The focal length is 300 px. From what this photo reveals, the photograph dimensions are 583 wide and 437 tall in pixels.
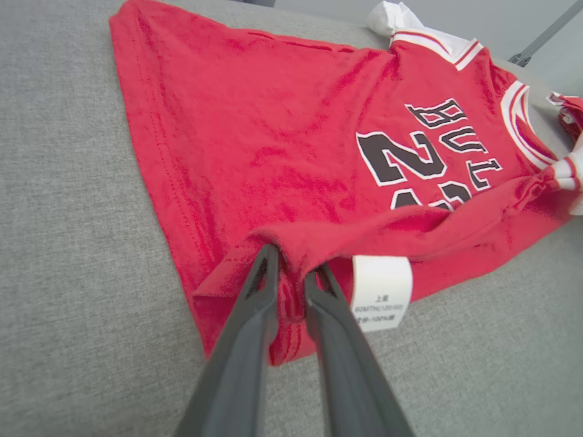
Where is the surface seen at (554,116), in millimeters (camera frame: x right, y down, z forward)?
(385, -150, 420)

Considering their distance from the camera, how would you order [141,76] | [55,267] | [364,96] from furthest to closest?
[364,96] > [141,76] > [55,267]

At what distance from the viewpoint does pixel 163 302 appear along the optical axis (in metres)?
0.128

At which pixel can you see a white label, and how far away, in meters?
(382, 292), 0.112 meters

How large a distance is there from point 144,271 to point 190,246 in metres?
0.023

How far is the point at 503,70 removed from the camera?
0.355 metres

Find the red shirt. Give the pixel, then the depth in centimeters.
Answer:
(272, 140), 19.0 centimeters

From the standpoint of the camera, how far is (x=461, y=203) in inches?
8.95

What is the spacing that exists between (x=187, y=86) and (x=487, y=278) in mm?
244

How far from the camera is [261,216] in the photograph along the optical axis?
159mm

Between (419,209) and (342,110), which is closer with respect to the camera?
(419,209)

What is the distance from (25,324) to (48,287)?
0.050ft

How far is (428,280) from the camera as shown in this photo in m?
0.182

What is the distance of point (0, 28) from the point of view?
0.565ft

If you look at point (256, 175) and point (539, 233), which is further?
point (539, 233)

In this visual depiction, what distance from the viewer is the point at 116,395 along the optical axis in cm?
10.8

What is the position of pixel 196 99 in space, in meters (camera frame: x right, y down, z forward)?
(-0.058, -0.072, 0.184)

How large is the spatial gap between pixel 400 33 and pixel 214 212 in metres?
0.292

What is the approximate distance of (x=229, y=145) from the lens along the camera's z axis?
0.175m
